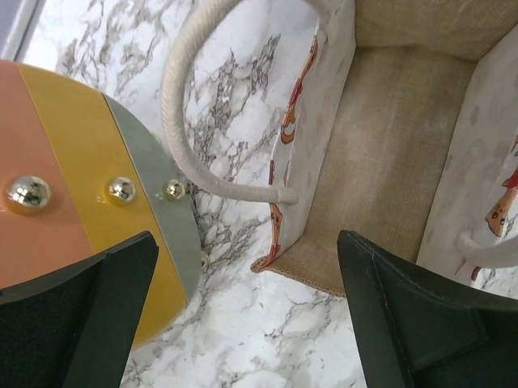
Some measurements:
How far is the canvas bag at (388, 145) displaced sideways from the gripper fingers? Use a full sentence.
The horizontal offset in the image from the tool tip to the canvas bag at (388, 145) is 0.137 metres right.

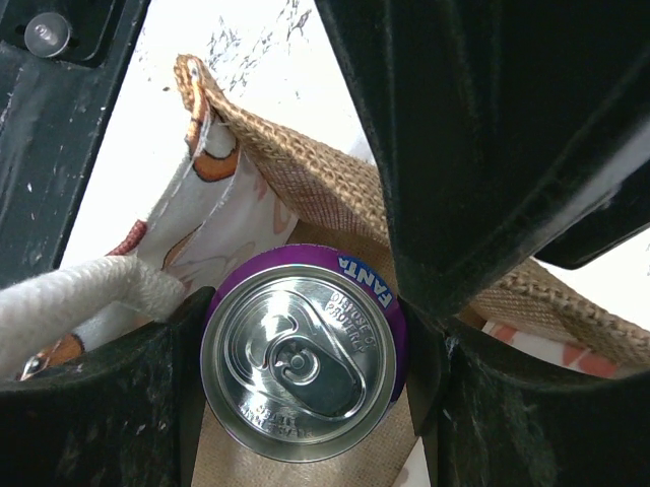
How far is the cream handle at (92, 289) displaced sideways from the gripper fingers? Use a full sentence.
The horizontal offset in the image from the tool tip to the cream handle at (92, 289) is 0.043 metres left.

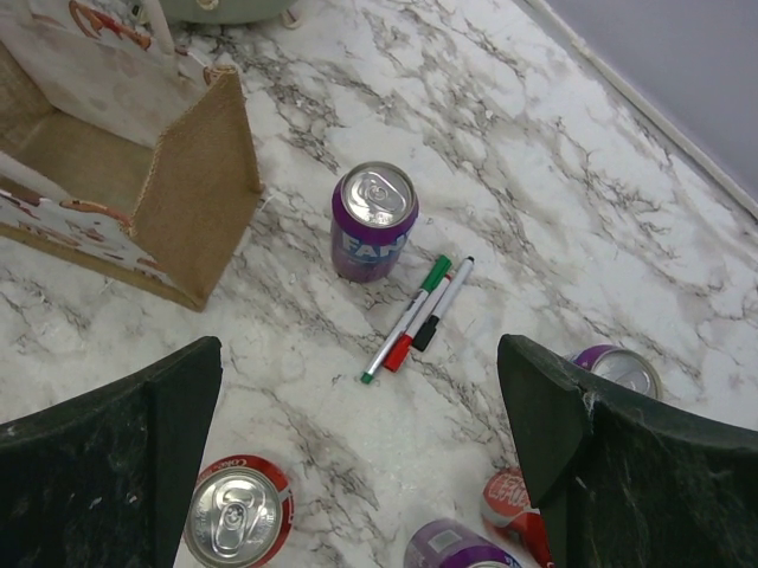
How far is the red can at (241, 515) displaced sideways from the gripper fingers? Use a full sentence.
The horizontal offset in the image from the tool tip to the red can at (241, 515) is 0.073 metres left.

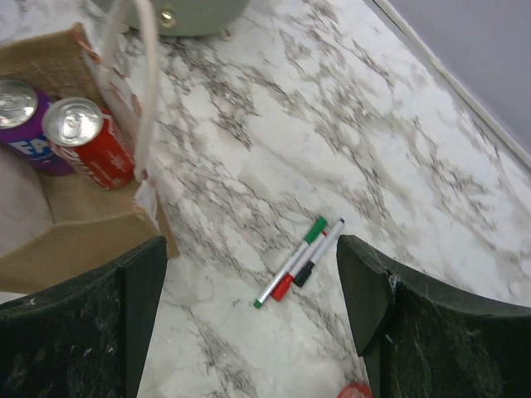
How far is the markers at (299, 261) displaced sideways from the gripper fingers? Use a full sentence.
The horizontal offset in the image from the tool tip to the markers at (299, 261) is 0.048 metres right.

